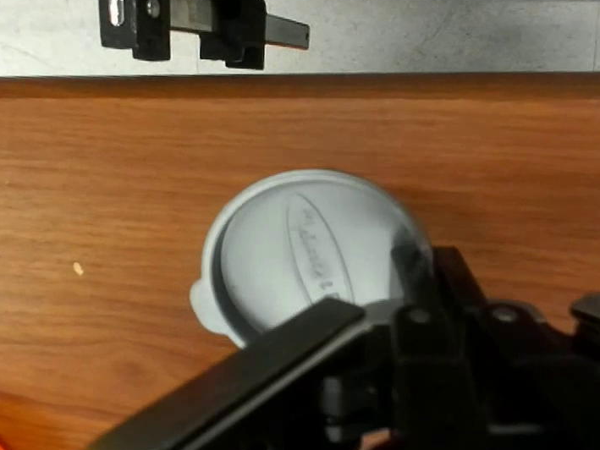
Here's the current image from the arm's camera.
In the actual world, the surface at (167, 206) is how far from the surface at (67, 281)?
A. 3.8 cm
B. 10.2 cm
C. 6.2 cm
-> C
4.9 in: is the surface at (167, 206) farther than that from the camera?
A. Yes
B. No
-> A
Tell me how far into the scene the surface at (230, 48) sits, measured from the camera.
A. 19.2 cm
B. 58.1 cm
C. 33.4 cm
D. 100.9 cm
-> C
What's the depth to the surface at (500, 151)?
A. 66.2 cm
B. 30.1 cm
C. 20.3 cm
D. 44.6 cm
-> C
